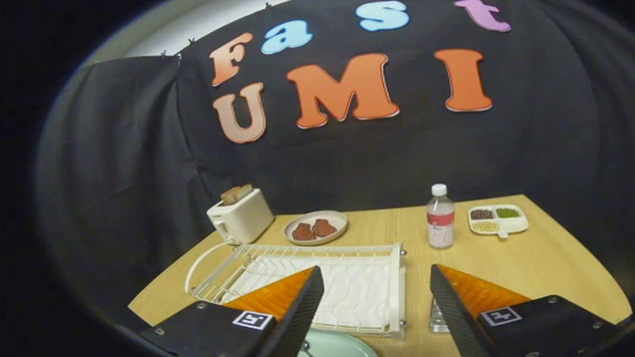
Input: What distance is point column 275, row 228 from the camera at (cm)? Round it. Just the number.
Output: 71
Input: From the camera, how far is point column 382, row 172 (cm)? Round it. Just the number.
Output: 65
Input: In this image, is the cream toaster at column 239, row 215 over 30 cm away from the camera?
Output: yes
